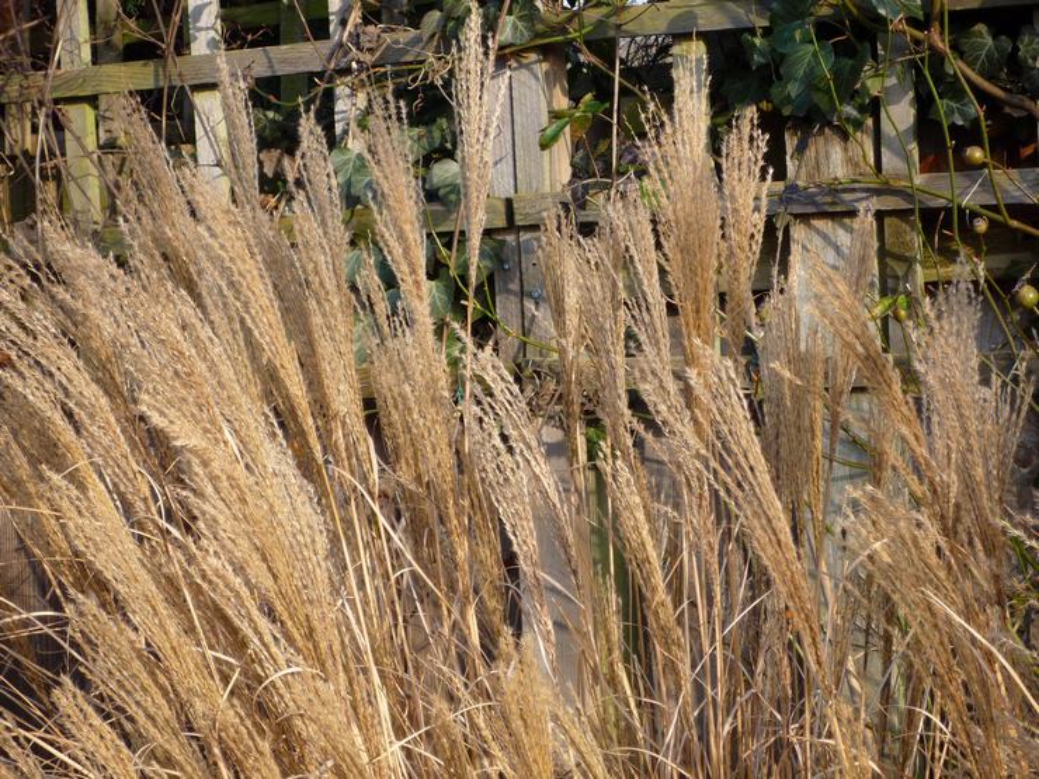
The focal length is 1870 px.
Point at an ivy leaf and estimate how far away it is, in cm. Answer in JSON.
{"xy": [805, 80], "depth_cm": 209.5}
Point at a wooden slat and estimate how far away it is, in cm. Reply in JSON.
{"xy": [823, 164], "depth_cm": 214.4}
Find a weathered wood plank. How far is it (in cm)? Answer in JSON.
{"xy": [897, 164], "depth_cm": 212.1}
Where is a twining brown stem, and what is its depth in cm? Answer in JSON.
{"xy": [966, 69], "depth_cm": 207.4}
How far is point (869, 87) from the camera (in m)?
2.103
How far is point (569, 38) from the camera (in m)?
2.204
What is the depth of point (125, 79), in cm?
242.7
